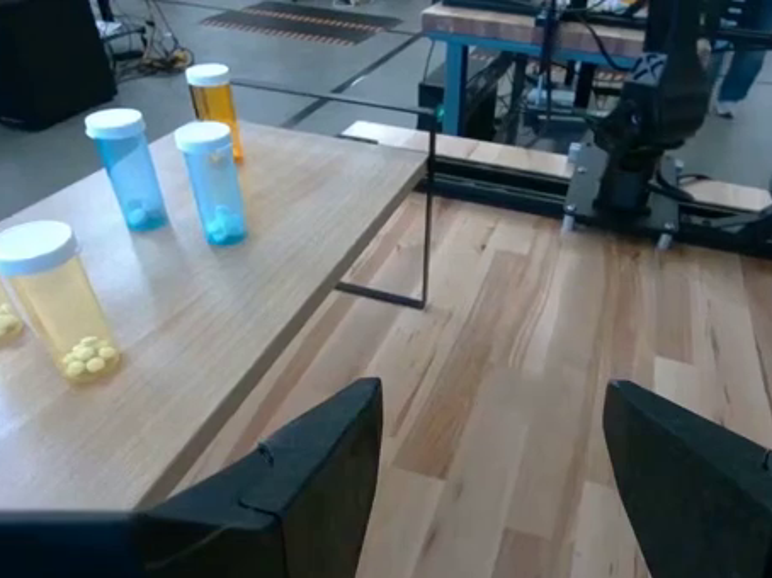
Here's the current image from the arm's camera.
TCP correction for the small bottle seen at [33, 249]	left 158 millimeters; up 11 millimeters
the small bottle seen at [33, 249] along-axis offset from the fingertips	89 millimeters
